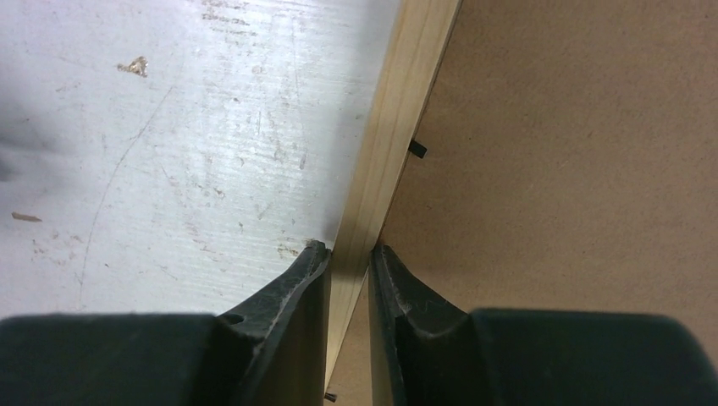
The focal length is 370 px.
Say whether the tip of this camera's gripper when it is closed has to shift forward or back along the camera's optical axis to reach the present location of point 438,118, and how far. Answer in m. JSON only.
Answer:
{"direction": "back", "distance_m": 0.022}

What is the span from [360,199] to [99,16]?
0.353 ft

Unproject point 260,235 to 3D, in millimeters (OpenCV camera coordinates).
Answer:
(-42, 14, 160)

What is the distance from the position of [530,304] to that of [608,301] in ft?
0.112

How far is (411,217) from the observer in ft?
0.475

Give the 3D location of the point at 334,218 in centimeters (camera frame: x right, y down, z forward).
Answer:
(-0.9, 0.7, 15.5)

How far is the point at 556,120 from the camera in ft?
0.413

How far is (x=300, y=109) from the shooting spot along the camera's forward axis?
13.4 centimetres

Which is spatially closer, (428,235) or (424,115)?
(424,115)

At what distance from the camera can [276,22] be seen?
0.121 metres

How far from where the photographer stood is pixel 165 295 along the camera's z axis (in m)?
0.178

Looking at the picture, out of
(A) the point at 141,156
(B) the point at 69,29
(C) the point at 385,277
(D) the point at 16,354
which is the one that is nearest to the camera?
(D) the point at 16,354

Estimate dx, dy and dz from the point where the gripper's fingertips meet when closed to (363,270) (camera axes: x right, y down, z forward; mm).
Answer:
(6, 9, 1)

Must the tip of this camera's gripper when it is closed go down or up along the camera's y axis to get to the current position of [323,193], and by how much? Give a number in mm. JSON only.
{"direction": "up", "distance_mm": 22}

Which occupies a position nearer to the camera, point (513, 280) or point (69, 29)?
point (69, 29)

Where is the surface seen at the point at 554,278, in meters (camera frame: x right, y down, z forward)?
(0.085, 0.033, 0.156)

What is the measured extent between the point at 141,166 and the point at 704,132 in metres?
0.208

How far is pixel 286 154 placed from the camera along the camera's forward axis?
0.142 meters

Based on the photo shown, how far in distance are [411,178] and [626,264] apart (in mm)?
99

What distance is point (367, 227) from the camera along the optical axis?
0.141m

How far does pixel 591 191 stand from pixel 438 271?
2.61 inches

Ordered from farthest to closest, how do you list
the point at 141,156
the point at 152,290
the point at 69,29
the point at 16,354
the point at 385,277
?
the point at 152,290 > the point at 141,156 > the point at 69,29 > the point at 385,277 > the point at 16,354

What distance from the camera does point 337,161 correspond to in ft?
0.468

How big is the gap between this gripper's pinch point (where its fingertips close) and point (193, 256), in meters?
0.073

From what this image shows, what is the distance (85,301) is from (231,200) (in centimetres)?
10.2

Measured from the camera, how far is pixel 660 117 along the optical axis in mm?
124
